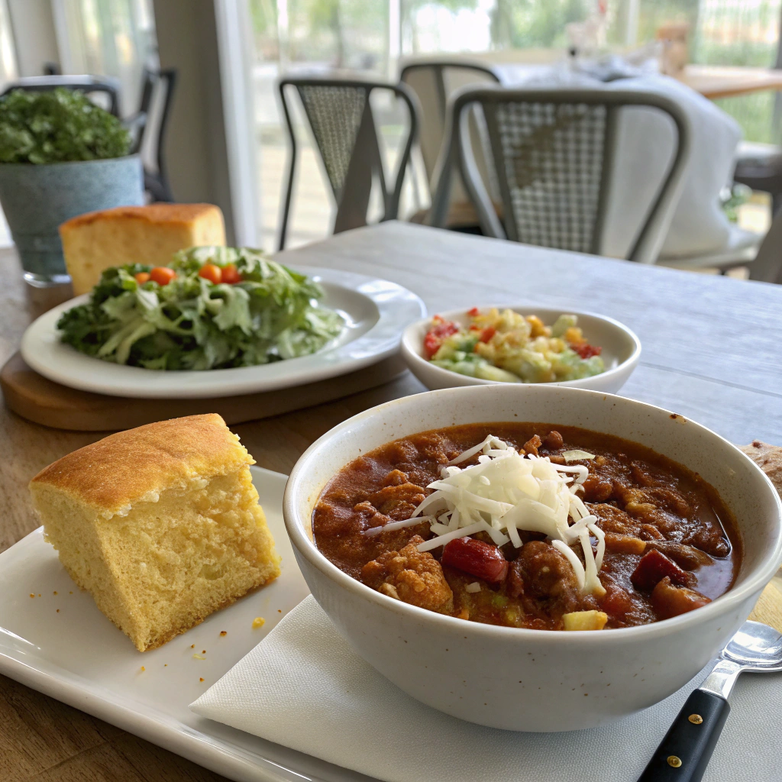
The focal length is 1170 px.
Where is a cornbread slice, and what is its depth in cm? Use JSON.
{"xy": [159, 524], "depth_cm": 41.8}
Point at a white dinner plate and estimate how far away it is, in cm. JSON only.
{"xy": [337, 357], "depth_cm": 59.3}
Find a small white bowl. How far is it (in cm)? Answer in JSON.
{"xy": [589, 324], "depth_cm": 61.3}
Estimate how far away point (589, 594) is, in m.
0.359
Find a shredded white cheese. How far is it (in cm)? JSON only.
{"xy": [512, 505], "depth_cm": 37.1}
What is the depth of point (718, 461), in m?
0.402
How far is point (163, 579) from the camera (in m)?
0.416
